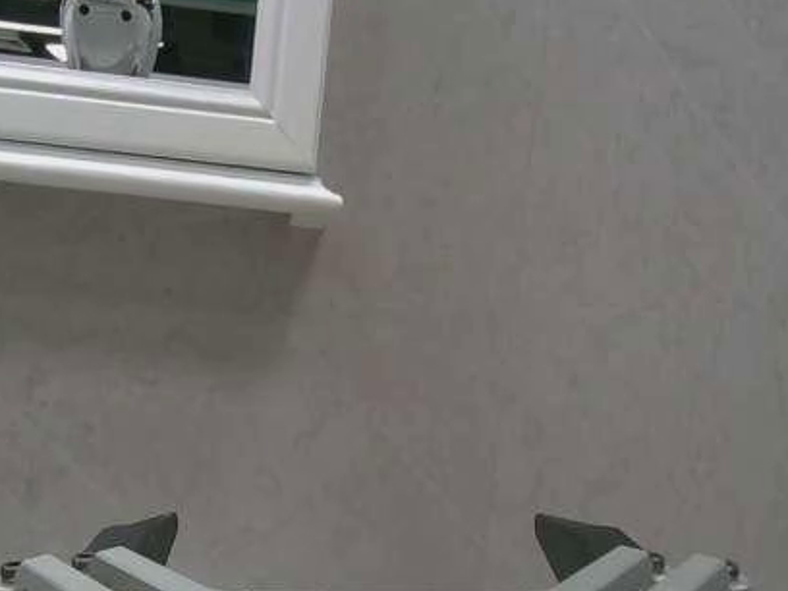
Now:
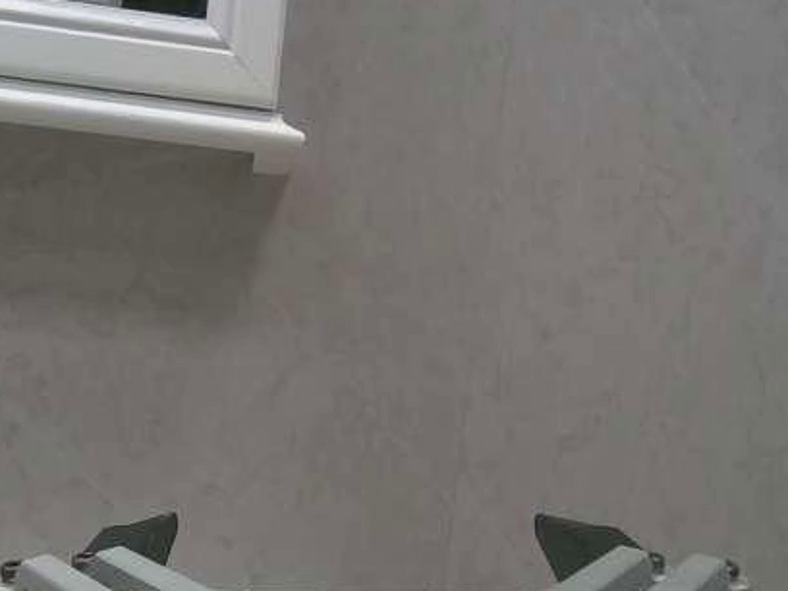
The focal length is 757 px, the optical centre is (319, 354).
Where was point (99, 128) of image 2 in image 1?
[147, 193]
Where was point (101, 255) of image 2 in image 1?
[145, 307]
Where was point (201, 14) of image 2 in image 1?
[244, 80]
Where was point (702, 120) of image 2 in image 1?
[727, 172]
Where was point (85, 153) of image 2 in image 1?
[131, 210]
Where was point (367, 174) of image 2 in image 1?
[400, 227]
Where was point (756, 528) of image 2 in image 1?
[786, 571]
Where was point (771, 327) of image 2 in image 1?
out of view
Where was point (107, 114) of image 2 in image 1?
[154, 181]
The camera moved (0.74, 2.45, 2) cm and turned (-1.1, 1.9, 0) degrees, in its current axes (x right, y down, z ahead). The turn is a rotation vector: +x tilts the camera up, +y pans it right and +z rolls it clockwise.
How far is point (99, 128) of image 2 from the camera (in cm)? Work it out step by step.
In image 1: (147, 193)
Lens distortion: small
Without the rotation = (147, 193) rotated by (1.1, -1.9, 0) degrees = (120, 176)
Disparity in y = 176 - 128 = 48 px
Pixels from centre = 176 - 354 = -178 px
Depth = (focal length × move down - pixels from centre × move ahead) / disparity = (757 × 2.45 - (-178) × 2) / 48 = (1854.65 - (-356)) / 48 = 2210.65 / 48 = 46.1 cm
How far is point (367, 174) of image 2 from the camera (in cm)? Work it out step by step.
In image 1: (400, 227)
Lens distortion: small
Without the rotation = (400, 227) rotated by (1.1, -1.9, 0) degrees = (375, 212)
Disparity in y = 212 - 174 = 38 px
Pixels from centre = 212 - 354 = -142 px
Depth = (focal length × move down - pixels from centre × move ahead) / disparity = (757 × 2.45 - (-142) × 2) / 38 = (1854.65 - (-284)) / 38 = 2138.65 / 38 = 56.3 cm
